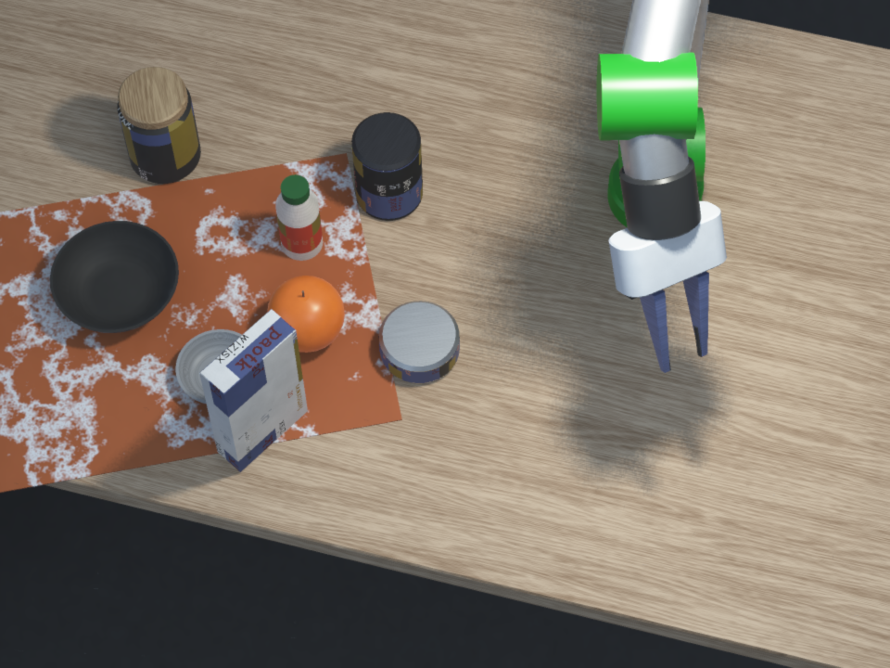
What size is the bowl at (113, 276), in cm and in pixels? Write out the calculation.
Actual size: about 13.7 cm
Opposite edges: (50, 276), (178, 276)
Size in the image = 178 - 50 = 128 px
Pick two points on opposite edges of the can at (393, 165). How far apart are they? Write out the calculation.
Actual size: about 7.2 cm
Opposite edges: (354, 168), (421, 164)
Size in the image = sqrt((421 - 354)^2 + (168 - 164)^2) = 67 px
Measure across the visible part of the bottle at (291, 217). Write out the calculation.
Actual size: about 4.4 cm
Opposite edges: (277, 220), (318, 214)
Size in the image = sqrt((318 - 277)^2 + (220 - 214)^2) = 41 px
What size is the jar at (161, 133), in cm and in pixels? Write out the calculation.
Actual size: about 13.6 cm
Opposite edges: (145, 67), (173, 182)
Size in the image = sqrt((173 - 145)^2 + (182 - 67)^2) = 118 px
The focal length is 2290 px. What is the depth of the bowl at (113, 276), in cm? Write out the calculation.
Distance = focal length * actual size / size in the image = 2290 * 13.7 / 128 = 245.1 cm
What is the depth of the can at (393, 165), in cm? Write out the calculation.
Distance = focal length * actual size / size in the image = 2290 * 7.2 / 67 = 246.1 cm
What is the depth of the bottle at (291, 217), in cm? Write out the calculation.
Distance = focal length * actual size / size in the image = 2290 * 4.4 / 41 = 245.8 cm
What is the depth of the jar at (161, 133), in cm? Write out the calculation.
Distance = focal length * actual size / size in the image = 2290 * 13.6 / 118 = 263.9 cm
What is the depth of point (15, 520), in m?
3.373
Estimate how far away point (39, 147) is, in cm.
256.6
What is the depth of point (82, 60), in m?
2.622
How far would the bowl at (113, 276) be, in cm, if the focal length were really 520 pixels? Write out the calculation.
Distance = focal length * actual size / size in the image = 520 * 13.7 / 128 = 55.7 cm
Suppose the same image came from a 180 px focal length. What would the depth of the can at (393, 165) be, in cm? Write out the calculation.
Distance = focal length * actual size / size in the image = 180 * 7.2 / 67 = 19.3 cm
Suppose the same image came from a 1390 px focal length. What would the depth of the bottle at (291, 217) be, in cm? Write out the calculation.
Distance = focal length * actual size / size in the image = 1390 * 4.4 / 41 = 149.2 cm
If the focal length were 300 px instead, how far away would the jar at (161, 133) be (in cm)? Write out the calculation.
Distance = focal length * actual size / size in the image = 300 * 13.6 / 118 = 34.6 cm
